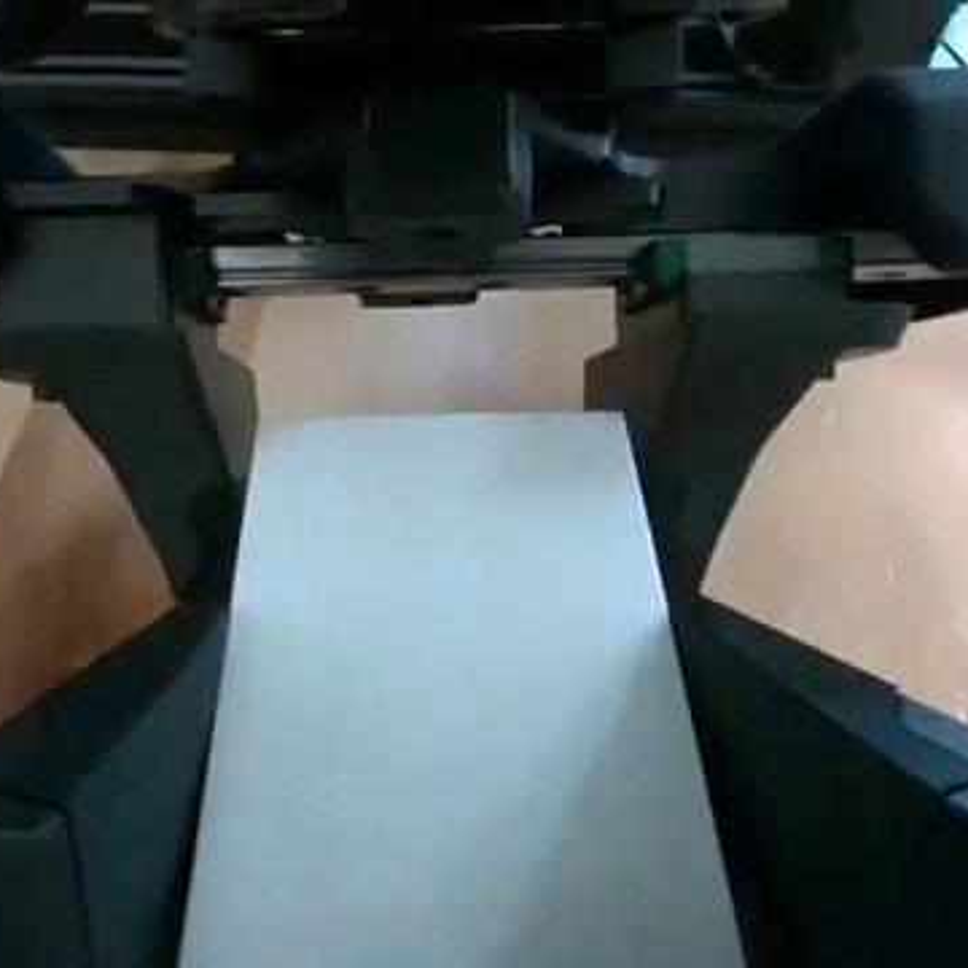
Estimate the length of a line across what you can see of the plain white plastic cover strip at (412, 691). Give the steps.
Actual span ≈ 4.9 cm
Opposite edges: (224, 691), (681, 691)
Span in pixels = 681 − 224 = 457 px
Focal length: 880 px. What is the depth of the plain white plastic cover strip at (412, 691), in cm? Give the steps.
Distance = focal length × actual span / span in pixels = 880 × 4.9 / 457 = 9.4 cm
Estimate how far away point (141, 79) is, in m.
0.281
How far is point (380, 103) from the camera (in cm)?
11.4
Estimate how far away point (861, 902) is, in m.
0.070
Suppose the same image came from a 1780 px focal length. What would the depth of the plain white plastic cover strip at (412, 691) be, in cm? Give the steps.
Distance = focal length × actual span / span in pixels = 1780 × 4.9 / 457 = 19.1 cm
